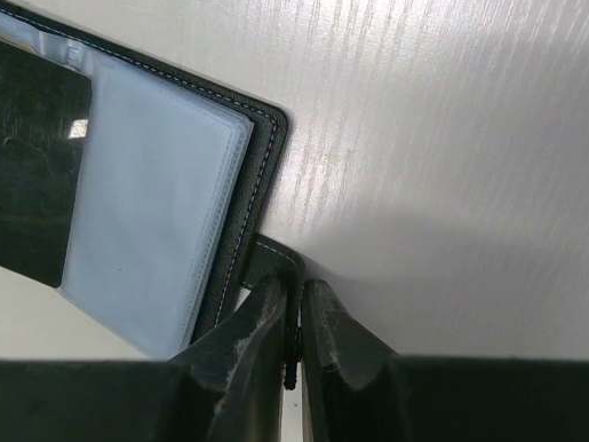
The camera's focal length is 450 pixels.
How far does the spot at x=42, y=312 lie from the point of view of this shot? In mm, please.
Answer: Estimated at 203 mm.
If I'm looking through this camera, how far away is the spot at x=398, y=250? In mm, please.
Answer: Roughly 143 mm from the viewpoint.
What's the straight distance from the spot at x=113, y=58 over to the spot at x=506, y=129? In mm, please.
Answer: That's roughly 123 mm.
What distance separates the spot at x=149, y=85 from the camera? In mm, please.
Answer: It's 144 mm away.
